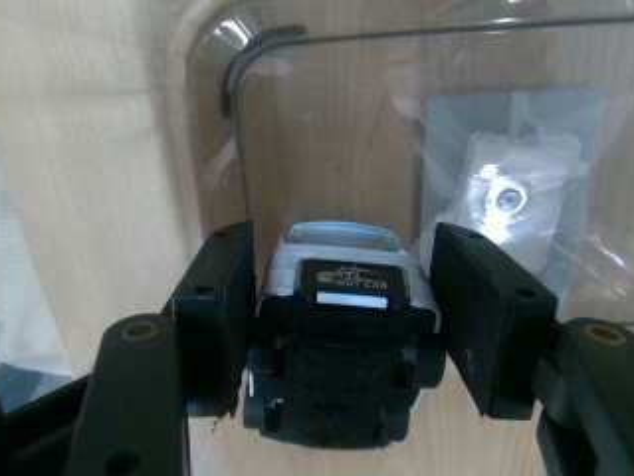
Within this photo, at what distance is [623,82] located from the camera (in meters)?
0.13

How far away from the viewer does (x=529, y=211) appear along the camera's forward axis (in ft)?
0.46

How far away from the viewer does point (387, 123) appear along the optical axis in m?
0.13

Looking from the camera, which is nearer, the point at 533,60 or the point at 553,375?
the point at 553,375

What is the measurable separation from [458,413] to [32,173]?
0.18m

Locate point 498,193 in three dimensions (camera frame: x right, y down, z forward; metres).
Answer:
(0.057, -0.014, 0.137)

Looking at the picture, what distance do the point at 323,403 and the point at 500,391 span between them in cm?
3.3

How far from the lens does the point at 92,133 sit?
5.01 inches

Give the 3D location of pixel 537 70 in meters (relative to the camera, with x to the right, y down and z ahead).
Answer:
(0.063, -0.047, 0.124)

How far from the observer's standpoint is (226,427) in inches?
6.87

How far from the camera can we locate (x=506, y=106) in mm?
127

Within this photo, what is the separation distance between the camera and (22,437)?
5.9cm

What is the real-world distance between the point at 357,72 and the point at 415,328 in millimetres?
75

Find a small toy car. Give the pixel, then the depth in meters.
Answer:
[341,328], 0.084 meters

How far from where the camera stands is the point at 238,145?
5.10 inches

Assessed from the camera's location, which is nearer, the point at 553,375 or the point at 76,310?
the point at 553,375

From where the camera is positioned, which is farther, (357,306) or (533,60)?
(533,60)

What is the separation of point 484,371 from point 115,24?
0.12 metres
